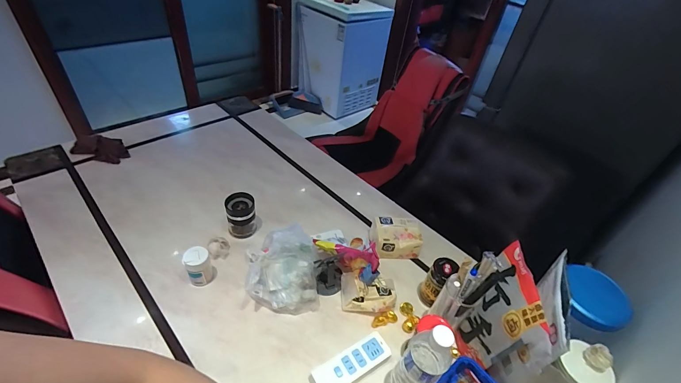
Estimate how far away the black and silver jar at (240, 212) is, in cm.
82.2
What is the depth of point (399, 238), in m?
0.81
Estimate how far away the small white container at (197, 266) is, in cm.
71.0
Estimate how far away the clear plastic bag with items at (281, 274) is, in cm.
73.7
